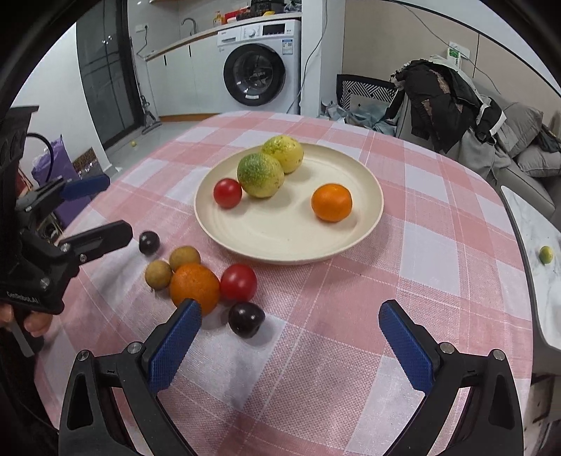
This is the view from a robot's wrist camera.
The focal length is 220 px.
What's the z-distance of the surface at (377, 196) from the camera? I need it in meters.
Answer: 0.218 m.
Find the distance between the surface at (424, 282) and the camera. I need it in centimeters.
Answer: 17.3 cm.
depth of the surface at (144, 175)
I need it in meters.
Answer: 0.302 m.
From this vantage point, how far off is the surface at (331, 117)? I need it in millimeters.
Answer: 1299 mm.
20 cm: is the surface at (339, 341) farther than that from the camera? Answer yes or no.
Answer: No.
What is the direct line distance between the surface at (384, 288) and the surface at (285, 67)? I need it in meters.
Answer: 1.469 m.
